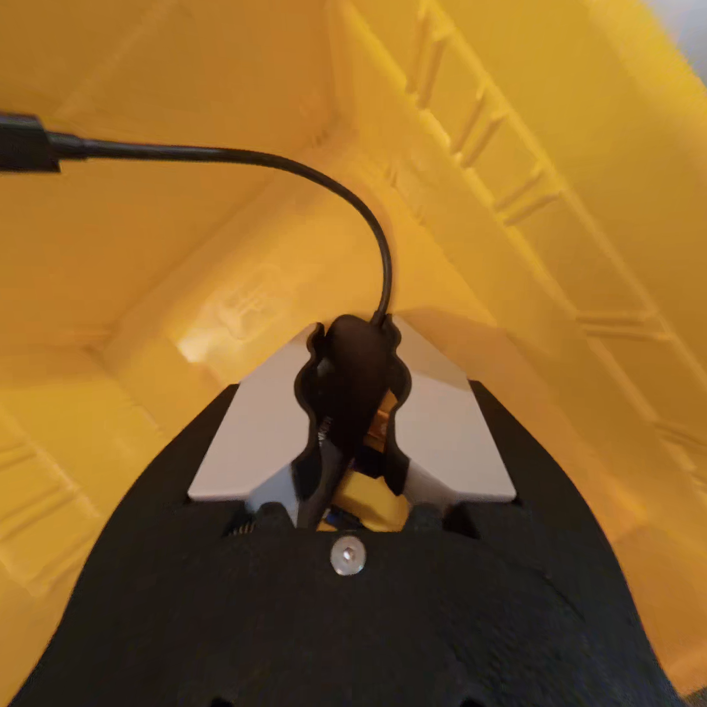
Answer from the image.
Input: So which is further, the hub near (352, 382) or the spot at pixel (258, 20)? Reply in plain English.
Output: Given the hub near (352, 382) and the spot at pixel (258, 20), the farther one from the lens is the hub near (352, 382).
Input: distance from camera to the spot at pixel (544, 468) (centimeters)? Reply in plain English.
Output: The camera's distance to the spot at pixel (544, 468) comes out to 6.9 cm.
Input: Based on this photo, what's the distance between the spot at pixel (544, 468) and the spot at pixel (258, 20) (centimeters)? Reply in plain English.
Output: The real-world distance between the spot at pixel (544, 468) and the spot at pixel (258, 20) is approximately 14.4 cm.
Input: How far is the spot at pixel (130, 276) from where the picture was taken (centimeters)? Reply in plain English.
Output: The photo places the spot at pixel (130, 276) at a depth of 13.9 cm.
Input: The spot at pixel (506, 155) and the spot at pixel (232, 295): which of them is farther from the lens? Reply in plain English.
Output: Comparing the spot at pixel (232, 295) and the spot at pixel (506, 155), the more distant object is the spot at pixel (232, 295).
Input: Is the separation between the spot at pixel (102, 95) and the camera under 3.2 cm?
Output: nope
